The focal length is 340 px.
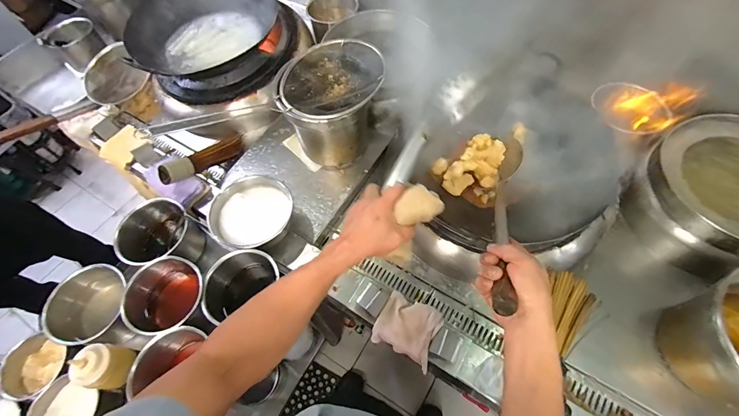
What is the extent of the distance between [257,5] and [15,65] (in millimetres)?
746

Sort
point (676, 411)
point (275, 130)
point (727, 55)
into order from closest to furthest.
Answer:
point (727, 55) < point (676, 411) < point (275, 130)

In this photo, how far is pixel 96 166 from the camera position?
1759mm

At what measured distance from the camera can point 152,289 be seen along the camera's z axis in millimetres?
730

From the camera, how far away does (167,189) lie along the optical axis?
2.884ft

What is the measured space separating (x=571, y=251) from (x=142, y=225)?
3.166 ft

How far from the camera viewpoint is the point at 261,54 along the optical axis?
1004 millimetres

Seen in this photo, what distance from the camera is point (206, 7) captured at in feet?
3.451

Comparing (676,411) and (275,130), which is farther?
(275,130)

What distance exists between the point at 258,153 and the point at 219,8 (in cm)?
51.3

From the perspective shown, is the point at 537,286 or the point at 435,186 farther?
the point at 435,186

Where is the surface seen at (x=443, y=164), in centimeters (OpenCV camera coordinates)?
(16.2, -9.5, 75.0)

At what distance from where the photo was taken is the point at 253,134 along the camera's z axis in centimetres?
104.7

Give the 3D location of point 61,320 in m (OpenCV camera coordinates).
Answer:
(-0.633, 0.231, 0.699)

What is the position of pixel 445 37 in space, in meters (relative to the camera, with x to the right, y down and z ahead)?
(0.202, -0.451, 0.903)

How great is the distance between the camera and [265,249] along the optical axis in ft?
2.577

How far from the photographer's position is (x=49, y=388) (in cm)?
61.8

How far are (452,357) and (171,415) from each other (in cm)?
50.1

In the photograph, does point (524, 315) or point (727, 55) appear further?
point (727, 55)

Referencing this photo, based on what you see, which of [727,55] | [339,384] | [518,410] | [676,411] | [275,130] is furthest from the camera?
[339,384]

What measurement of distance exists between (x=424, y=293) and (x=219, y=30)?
0.975 metres

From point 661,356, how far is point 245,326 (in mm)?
824

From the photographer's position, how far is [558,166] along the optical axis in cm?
68.3
